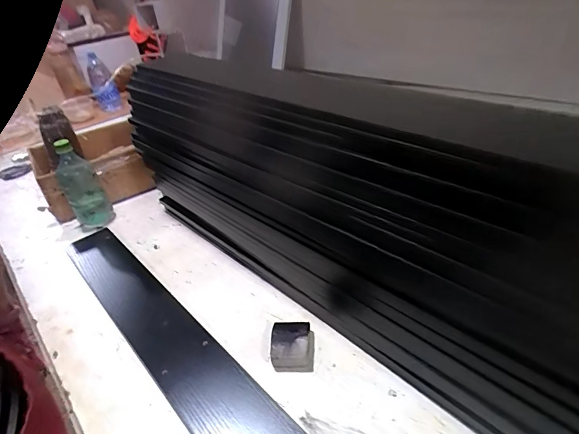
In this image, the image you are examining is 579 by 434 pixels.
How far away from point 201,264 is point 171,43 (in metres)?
1.35

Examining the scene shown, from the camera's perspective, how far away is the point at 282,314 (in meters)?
0.63

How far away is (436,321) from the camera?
0.42 meters

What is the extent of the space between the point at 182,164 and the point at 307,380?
428mm

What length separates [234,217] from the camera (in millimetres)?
667

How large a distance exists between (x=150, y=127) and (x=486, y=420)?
694 millimetres

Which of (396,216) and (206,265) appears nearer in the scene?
(396,216)

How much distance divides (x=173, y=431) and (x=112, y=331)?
0.732ft

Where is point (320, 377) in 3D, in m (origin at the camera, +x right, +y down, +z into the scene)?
(0.042, 0.220, 0.532)

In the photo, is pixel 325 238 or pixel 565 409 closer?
pixel 565 409

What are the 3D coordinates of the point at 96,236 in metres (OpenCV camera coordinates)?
(-0.432, 0.043, 0.866)

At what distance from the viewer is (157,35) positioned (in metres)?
1.72

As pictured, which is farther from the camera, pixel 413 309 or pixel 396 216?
pixel 413 309

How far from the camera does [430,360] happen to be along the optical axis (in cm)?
45.3

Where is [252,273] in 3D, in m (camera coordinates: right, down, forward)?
(-0.070, 0.106, 0.726)

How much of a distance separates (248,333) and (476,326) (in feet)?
1.14

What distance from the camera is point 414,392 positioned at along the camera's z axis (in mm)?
497

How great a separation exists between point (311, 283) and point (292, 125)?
9.44 inches

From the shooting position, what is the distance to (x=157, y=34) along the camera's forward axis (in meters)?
1.72

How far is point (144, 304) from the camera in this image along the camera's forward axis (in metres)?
0.68

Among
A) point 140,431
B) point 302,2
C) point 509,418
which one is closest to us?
point 509,418

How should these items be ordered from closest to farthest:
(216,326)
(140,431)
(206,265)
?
(140,431) < (216,326) < (206,265)

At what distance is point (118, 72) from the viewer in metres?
1.83
